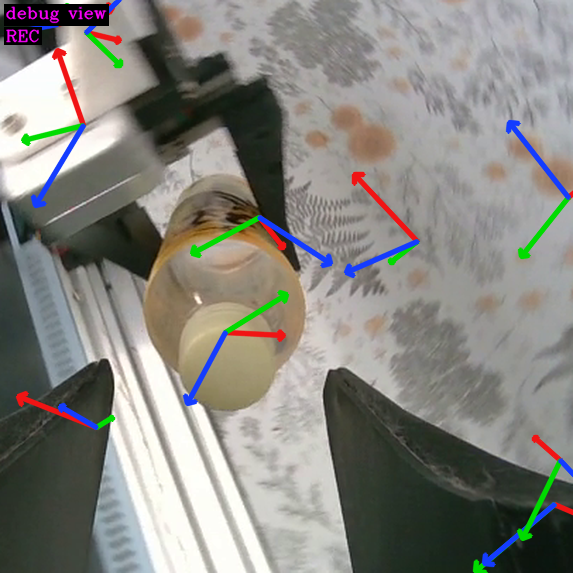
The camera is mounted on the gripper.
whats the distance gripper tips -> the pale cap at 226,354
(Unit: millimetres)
The gap from the gripper tips to the pale cap at 226,354 is around 18 millimetres.
